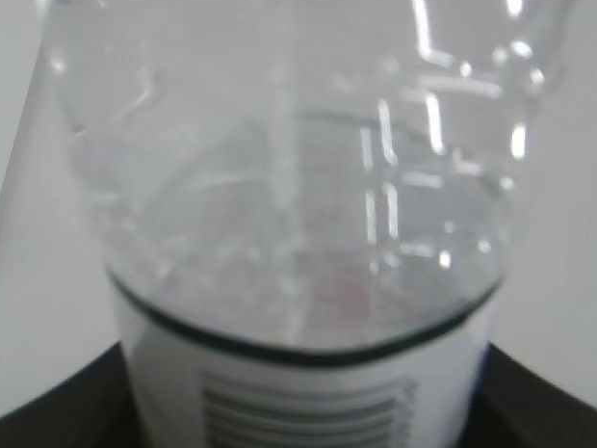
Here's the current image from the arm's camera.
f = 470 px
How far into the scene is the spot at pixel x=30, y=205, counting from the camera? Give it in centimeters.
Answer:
39.6cm
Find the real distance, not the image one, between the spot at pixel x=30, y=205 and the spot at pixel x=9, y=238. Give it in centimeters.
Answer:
3.0cm
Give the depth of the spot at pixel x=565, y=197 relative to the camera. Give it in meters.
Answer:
0.327m
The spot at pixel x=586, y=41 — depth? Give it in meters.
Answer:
0.378m
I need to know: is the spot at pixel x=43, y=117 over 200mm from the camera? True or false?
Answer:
true
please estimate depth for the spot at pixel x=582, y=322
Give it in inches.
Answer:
11.4in
